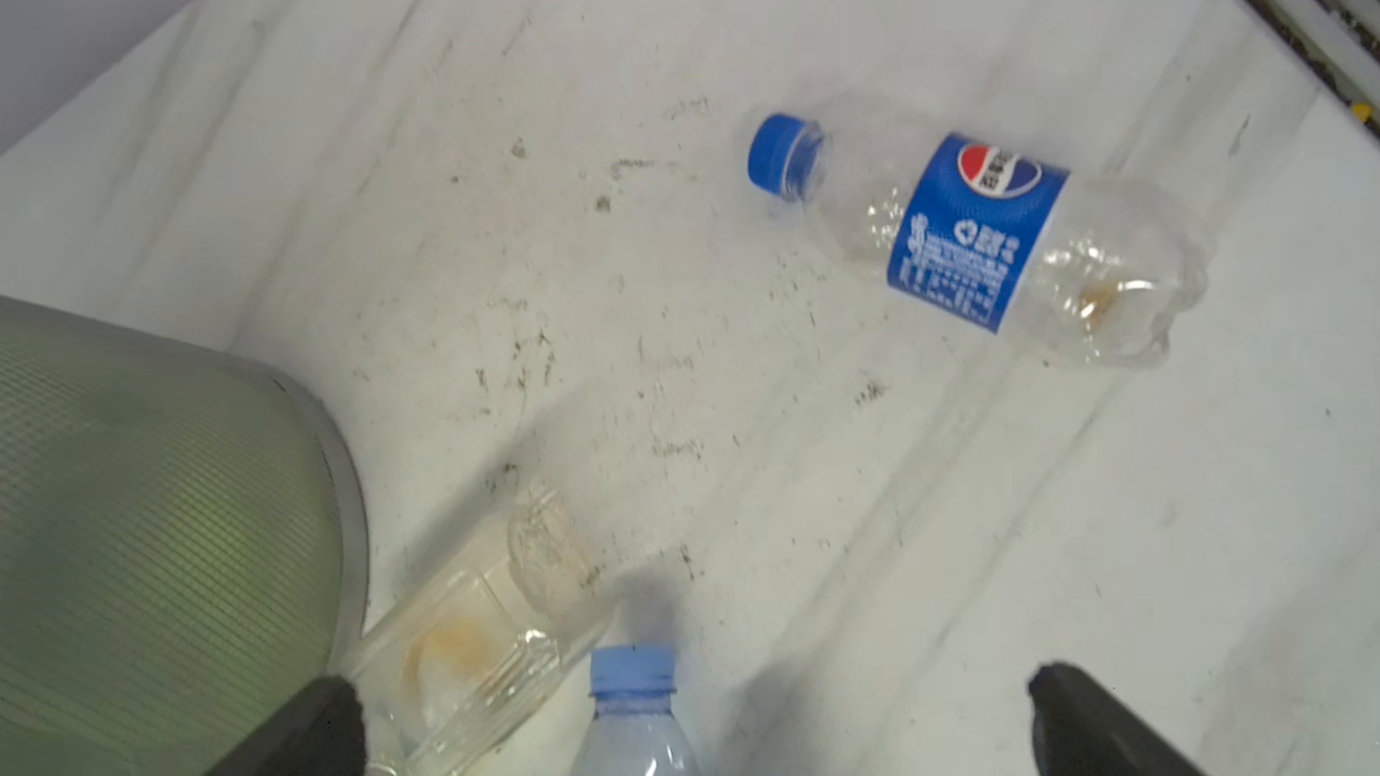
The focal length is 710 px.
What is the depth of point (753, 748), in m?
0.268
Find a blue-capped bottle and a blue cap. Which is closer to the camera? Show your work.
Blue-capped bottle: pixel (1059, 259), depth ≈ 22.8 cm
Blue cap: pixel (627, 669), depth ≈ 25.6 cm
Comparison: 22.8 < 25.6
Closer to the camera: blue-capped bottle
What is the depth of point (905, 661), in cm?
25.9
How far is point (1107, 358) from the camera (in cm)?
25.5
